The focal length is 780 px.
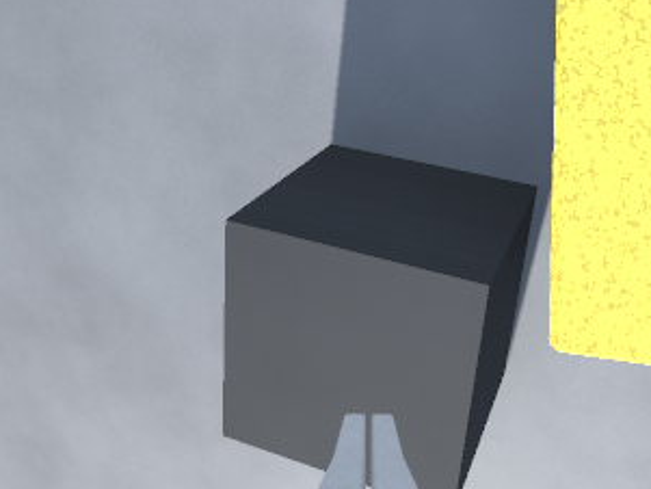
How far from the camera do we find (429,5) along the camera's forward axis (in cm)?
17.9

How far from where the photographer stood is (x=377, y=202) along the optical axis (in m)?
0.17

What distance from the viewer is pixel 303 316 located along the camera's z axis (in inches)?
6.33

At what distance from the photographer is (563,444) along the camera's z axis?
0.21 meters

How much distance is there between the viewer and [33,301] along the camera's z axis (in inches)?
10.85

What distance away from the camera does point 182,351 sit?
25.6 cm

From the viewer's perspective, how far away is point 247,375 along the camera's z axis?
0.569 feet

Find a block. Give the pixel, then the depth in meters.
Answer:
[373, 310], 0.153 meters
